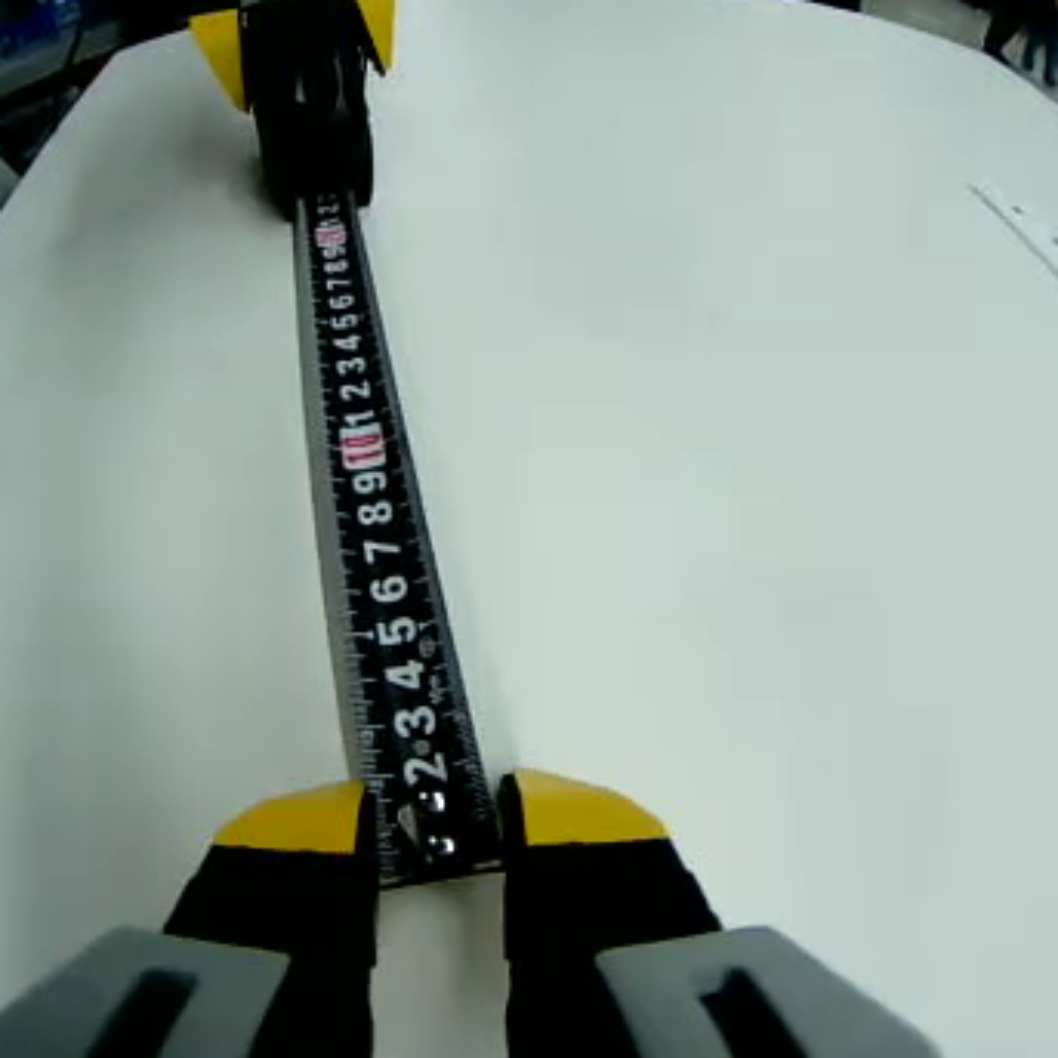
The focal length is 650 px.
How far should the jaws open to grab the black tape measure at (x=411, y=729), in cm? About 2.5 cm.
Estimate the distance between the camera and the black tape measure at (x=411, y=729). Give it in cm. It's 12.2 cm away.
